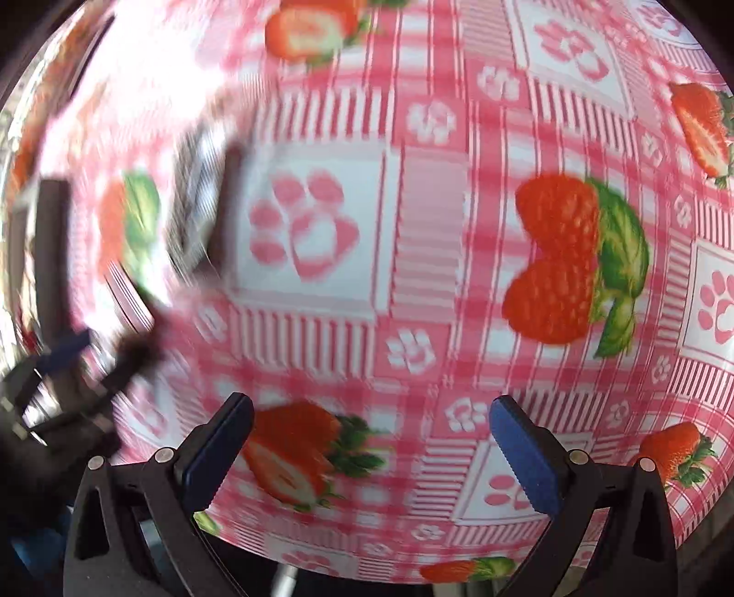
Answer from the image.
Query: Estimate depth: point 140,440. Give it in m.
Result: The camera is 0.198 metres from point 140,440.
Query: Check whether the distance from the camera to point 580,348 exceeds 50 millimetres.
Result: yep
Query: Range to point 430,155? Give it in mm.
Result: 106 millimetres, roughly.
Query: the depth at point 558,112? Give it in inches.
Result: About 3.4 inches.
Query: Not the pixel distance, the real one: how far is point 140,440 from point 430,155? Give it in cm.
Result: Just about 33.0 centimetres.
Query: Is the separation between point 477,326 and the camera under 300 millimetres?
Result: yep
